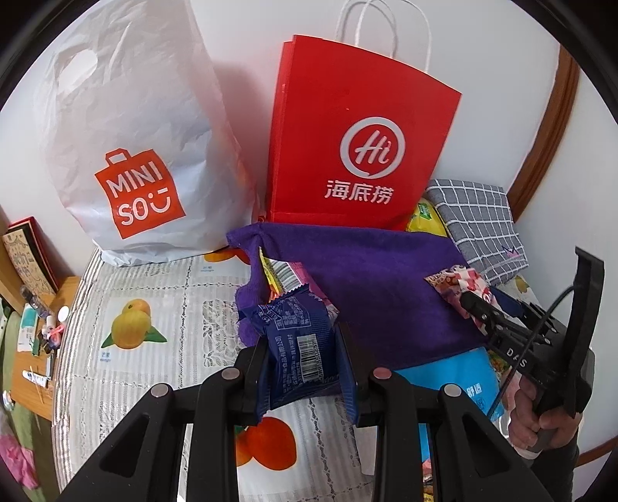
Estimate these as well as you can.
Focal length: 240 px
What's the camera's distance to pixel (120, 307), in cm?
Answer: It's 22.0 cm away.
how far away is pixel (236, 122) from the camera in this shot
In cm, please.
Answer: Around 28.5 cm.
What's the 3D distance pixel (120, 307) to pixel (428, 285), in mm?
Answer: Approximately 420 mm.
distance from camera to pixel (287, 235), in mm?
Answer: It's 312 mm away.
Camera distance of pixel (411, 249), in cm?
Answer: Estimated at 35.5 cm.
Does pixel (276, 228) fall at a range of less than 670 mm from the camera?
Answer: Yep
